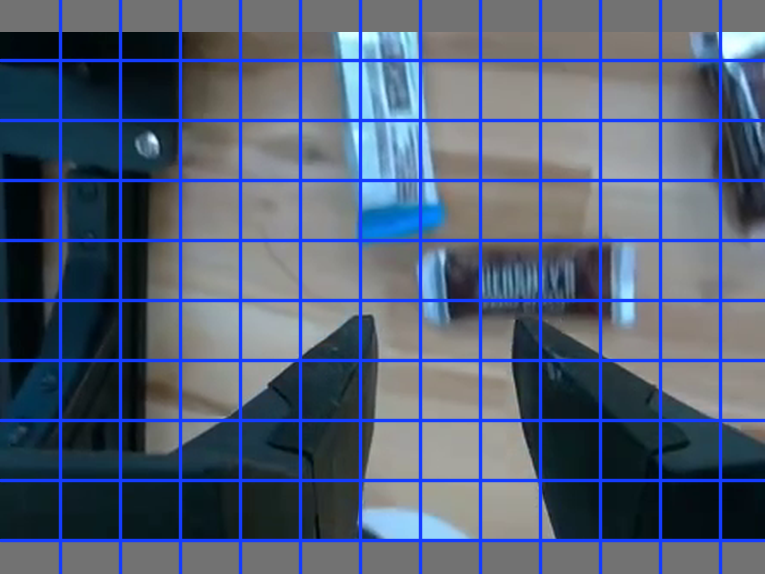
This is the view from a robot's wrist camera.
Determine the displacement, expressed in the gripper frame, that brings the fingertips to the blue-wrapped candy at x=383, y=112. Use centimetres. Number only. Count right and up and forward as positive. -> [-1.7, 3.3, 10.9]
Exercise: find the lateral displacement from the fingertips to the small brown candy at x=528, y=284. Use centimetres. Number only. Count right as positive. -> 3.8
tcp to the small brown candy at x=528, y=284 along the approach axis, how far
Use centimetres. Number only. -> 9.9
